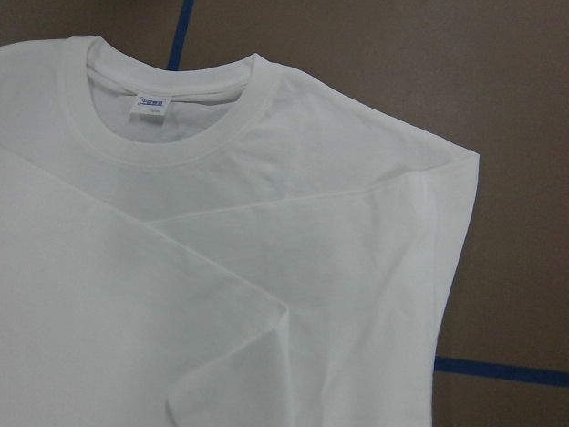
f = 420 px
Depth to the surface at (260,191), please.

Around 342 mm

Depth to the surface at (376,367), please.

Around 299 mm

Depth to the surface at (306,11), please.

Around 395 mm

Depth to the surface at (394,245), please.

Around 325 mm

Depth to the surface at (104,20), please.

Around 396 mm

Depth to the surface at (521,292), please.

Around 315 mm

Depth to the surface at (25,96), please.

Around 372 mm

